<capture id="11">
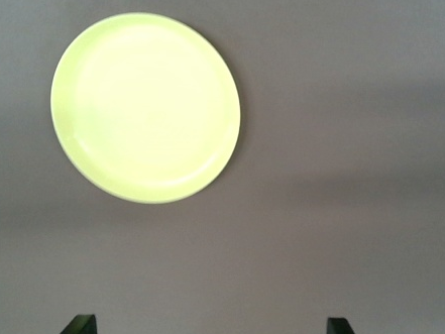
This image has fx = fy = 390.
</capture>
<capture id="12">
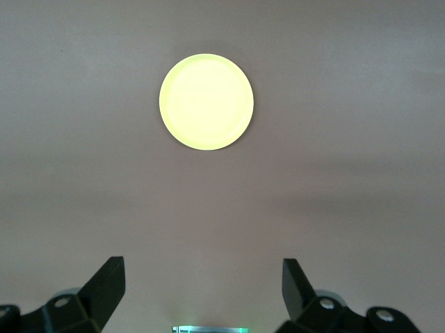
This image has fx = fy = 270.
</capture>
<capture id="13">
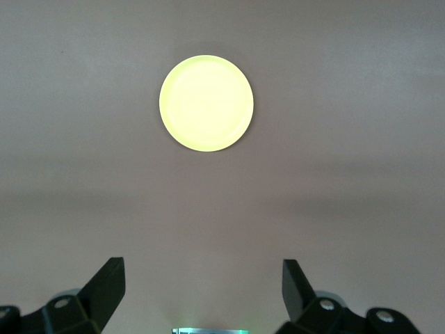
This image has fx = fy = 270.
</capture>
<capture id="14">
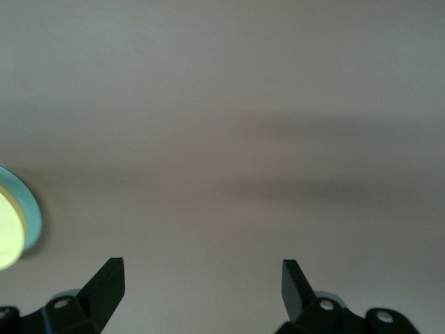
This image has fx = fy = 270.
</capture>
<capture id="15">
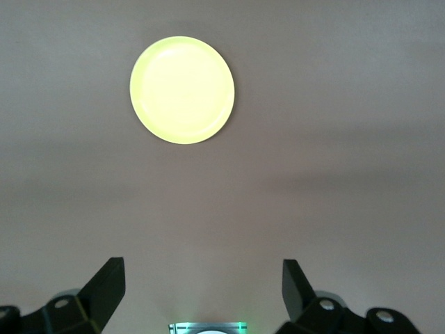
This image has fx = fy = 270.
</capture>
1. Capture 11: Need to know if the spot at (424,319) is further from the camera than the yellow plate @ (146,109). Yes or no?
yes
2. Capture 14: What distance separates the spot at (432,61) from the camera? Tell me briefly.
34.5 cm, roughly.
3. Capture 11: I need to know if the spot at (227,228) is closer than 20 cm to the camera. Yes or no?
no
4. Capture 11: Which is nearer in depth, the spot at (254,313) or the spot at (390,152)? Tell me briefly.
the spot at (390,152)
